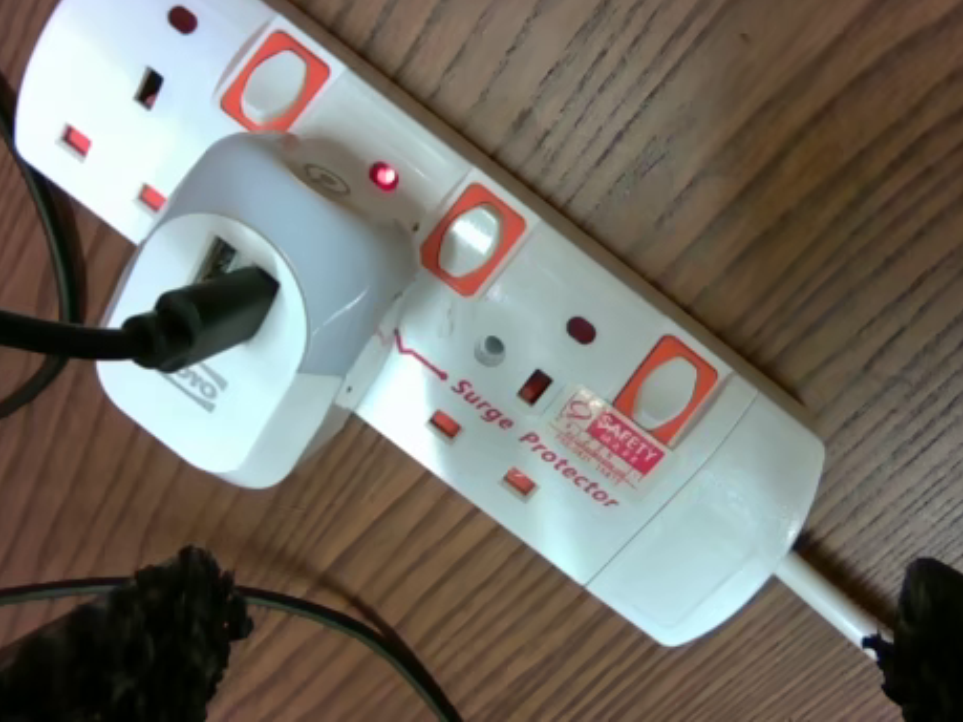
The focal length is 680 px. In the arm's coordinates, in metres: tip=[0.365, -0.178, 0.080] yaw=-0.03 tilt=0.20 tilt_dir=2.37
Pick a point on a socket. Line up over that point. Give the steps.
Socket: at (596, 418)
Spot straight below the gripper: (611, 416)
Error right in the picture: about -0.003 m
Error up in the picture: about -0.001 m
Picture right, in the arm's axes = (cos(yaw), sin(yaw)) = (cos(-0.03), sin(-0.03)) = (1.000, -0.030)
Picture up, in the arm's axes = (-sin(yaw), cos(yaw)) = (0.030, 1.000)
Move = error right * picture right + error up * picture up = -0.003 * (1.000, -0.030) + (-0.001) * (0.030, 1.000) = (-0.003, -0.001) m
Target = tip + move = (0.365, -0.178) + (-0.003, -0.001) = (0.362, -0.179) m
Distance to move = sqrt((-0.003)^2 + (-0.001)^2) = 0.003 m
Already lined up (within 0.02 m)? 0.003 < 0.02, so yes
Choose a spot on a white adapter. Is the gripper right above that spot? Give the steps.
White adapter: at (286, 404)
Spot straight below the gripper: (611, 416)
Error right in the picture: about -0.060 m
Error up in the picture: about 0.011 m
Picture right, in the arm's axes = (cos(yaw), sin(yaw)) = (cos(-0.03), sin(-0.03)) = (1.000, -0.030)
Picture up, in the arm's axes = (-sin(yaw), cos(yaw)) = (0.030, 1.000)
Move = error right * picture right + error up * picture up = -0.060 * (1.000, -0.030) + 0.011 * (0.030, 1.000) = (-0.060, 0.013) m
Target = tip + move = (0.365, -0.178) + (-0.060, 0.013) = (0.305, -0.165) m
Distance to move = sqrt((-0.060)^2 + 0.013^2) = 0.061 m
Lined up (within 0.02 m)? 0.061 >= 0.02, so no
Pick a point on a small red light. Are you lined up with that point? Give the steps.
Small red light: at (387, 179)
Spot straight below the gripper: (611, 416)
Error right in the picture: about -0.050 m
Error up in the picture: about 0.052 m
Picture right, in the arm's axes = (cos(yaw), sin(yaw)) = (cos(-0.03), sin(-0.03)) = (1.000, -0.030)
Picture up, in the arm's axes = (-sin(yaw), cos(yaw)) = (0.030, 1.000)
Move = error right * picture right + error up * picture up = -0.050 * (1.000, -0.030) + 0.052 * (0.030, 1.000) = (-0.048, 0.053) m
Target = tip + move = (0.365, -0.178) + (-0.048, 0.053) = (0.317, -0.125) m
Distance to move = sqrt((-0.048)^2 + 0.053^2) = 0.072 m
Lined up (within 0.02 m)? 0.072 >= 0.02, so no
